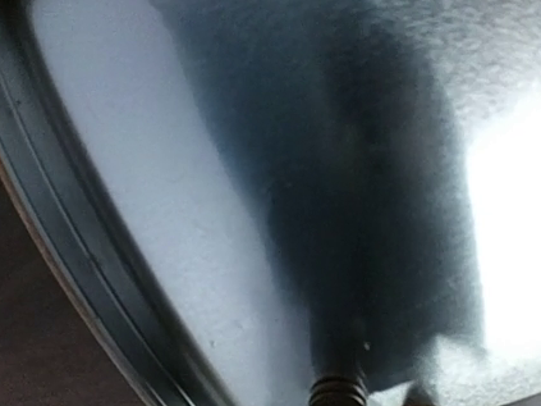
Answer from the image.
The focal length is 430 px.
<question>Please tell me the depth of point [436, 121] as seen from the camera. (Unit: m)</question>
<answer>0.076 m.</answer>
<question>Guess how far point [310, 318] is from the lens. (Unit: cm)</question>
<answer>9.7 cm.</answer>
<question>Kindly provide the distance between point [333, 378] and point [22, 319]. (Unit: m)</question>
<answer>0.101 m.</answer>
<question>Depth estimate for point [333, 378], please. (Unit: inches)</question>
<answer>4.0 in.</answer>
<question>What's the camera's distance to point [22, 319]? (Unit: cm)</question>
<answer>12.4 cm.</answer>
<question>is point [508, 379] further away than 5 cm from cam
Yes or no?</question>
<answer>Yes.</answer>
